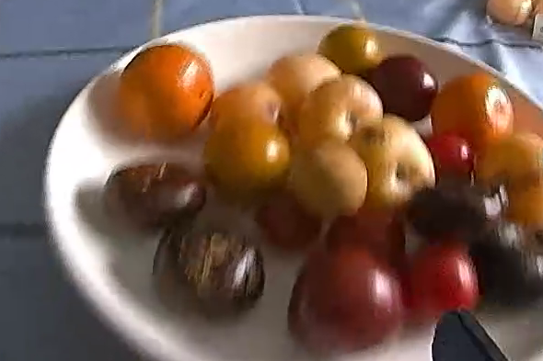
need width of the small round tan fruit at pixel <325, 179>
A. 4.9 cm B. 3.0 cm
B
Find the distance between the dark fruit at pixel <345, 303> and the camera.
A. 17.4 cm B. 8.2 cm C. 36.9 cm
A
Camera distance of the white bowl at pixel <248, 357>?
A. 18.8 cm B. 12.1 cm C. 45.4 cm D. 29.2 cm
A
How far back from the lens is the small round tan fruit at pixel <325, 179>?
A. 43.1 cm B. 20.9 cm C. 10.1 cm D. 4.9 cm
B
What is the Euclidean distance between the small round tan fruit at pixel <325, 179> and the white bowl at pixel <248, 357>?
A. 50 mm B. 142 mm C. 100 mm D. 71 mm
D
